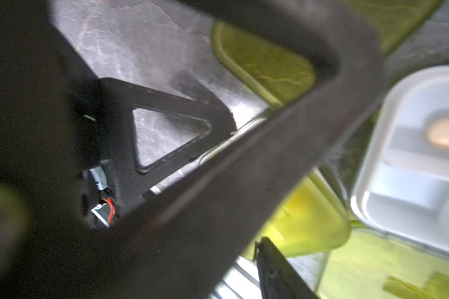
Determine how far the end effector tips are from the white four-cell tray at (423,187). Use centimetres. 9.4cm
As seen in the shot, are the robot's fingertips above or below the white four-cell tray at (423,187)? below
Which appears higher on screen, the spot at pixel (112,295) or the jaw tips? the jaw tips
